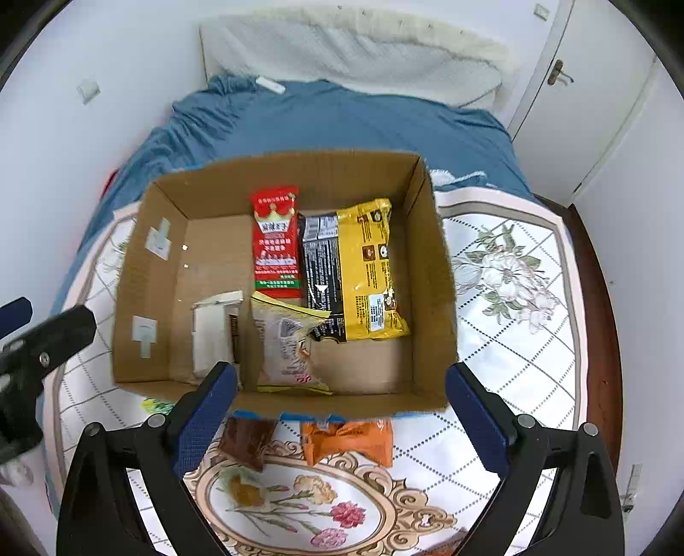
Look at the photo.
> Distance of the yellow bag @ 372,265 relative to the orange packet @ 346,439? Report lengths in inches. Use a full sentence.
The distance from the orange packet @ 346,439 to the yellow bag @ 372,265 is 7.1 inches.
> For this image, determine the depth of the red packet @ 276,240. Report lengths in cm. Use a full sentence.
The distance from the camera to the red packet @ 276,240 is 29.7 centimetres.
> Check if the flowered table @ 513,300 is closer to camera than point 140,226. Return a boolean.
false
